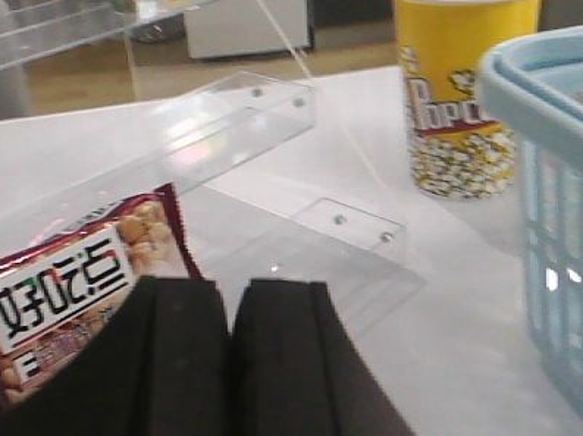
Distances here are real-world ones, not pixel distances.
The vector from the point at [357, 176] to the point at [407, 382] has a length of 28.1 centimetres.
The distance between the camera and the point at [429, 52] comes out to 57.3 centimetres.
The extra depth of the point at [279, 226] over the point at [194, 433] is 54.1 centimetres.
